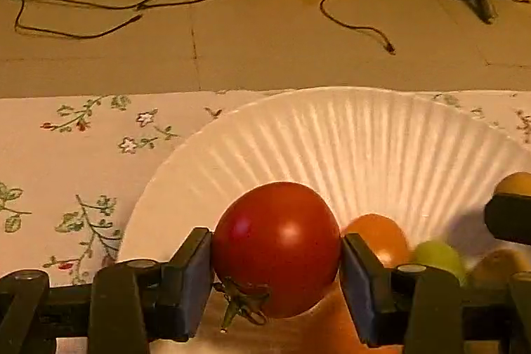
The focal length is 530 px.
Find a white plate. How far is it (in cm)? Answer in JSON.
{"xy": [414, 160], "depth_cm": 23.9}
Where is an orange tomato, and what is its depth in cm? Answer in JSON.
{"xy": [332, 350], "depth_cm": 15.7}
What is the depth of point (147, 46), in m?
0.87
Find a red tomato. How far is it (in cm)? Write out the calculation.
Position in the image: (277, 236)
Edge pixels: (230, 205), (330, 286)
Size in pixels = √((330 - 230)² + (286 - 205)²) = 129 px
Physical size ≈ 3.5 cm
Depth = focal length × physical size / size in pixels = 530 × 3.5 / 129 = 14.4 cm
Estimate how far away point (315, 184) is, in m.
0.23
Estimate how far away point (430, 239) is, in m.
0.23
